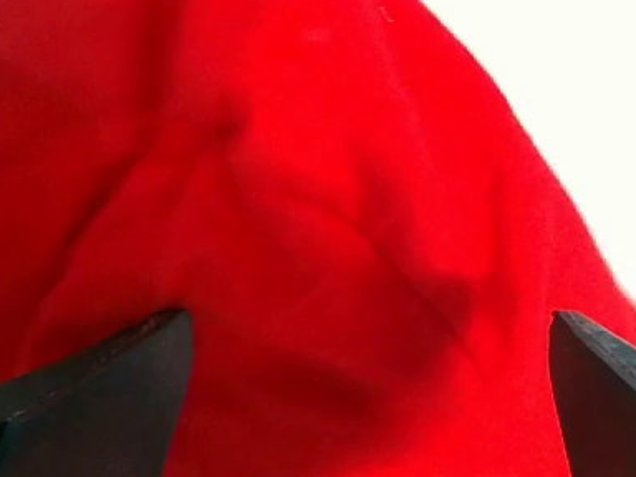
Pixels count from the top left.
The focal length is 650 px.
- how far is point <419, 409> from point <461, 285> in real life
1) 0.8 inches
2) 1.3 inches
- 2)
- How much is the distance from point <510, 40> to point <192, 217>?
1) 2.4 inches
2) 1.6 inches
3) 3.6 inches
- 3)
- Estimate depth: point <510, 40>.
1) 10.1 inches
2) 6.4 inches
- 2)
